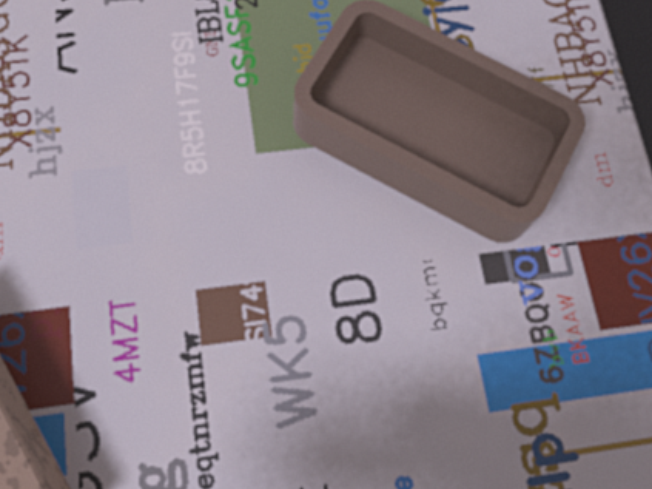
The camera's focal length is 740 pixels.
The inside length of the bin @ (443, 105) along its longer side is 2.9 inches.
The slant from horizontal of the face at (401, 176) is 90°.
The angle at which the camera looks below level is 71°.
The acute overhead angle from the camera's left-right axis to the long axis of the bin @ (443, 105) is 29°.
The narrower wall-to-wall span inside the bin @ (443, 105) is 1.5 inches.
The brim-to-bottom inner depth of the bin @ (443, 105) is 0.5 inches.
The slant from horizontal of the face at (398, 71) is 0°.
